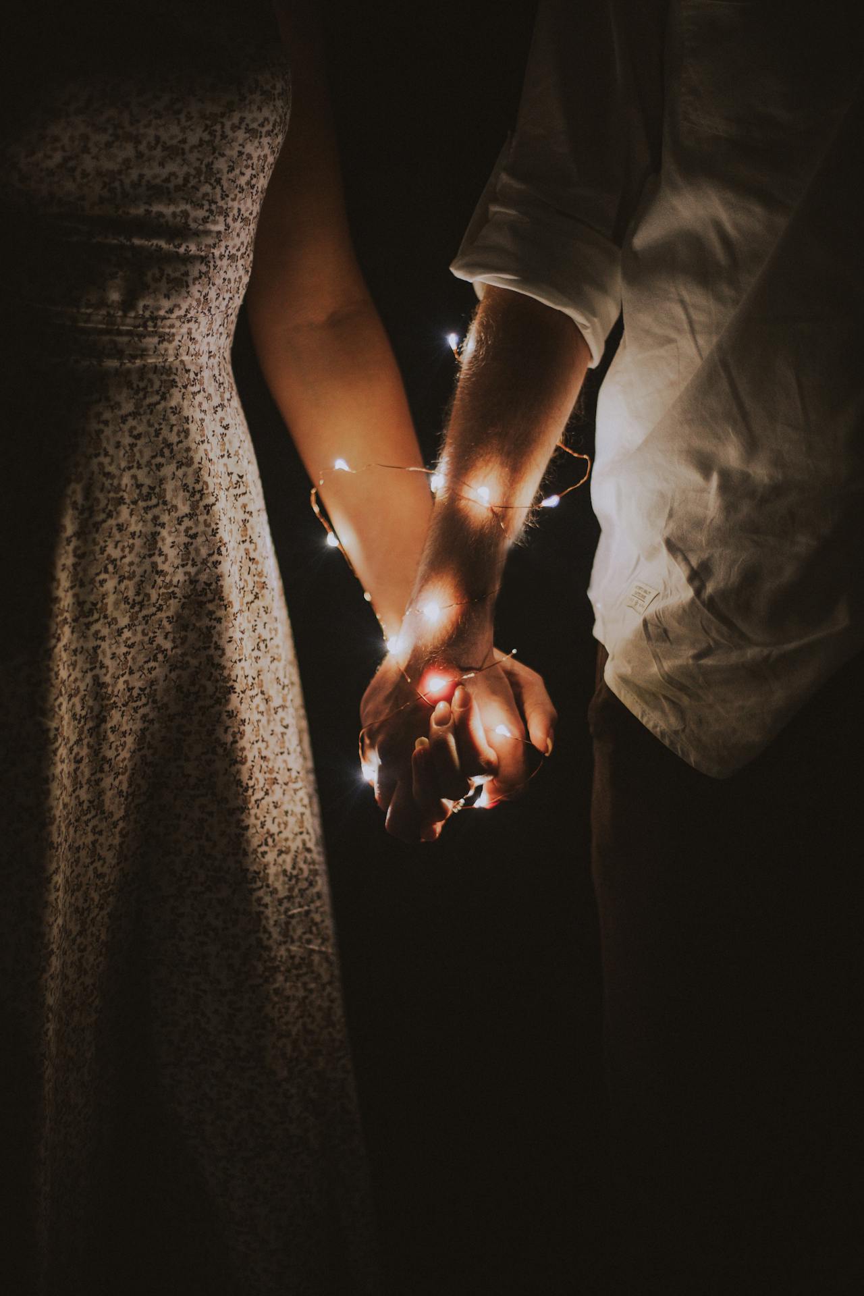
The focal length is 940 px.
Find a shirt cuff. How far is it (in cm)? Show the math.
Position in the image: (543, 258)
Endpoints: (476, 211), (618, 312)
Apparent size = √((618 − 476)² + (312 − 211)²) = 174 px
Actual size ≈ 13.5 cm
Distance = focal length × actual size / apparent size = 940 × 13.5 / 174 = 72.9 cm
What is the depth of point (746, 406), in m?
0.678
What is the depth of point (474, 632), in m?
0.820
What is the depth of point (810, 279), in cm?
63.8
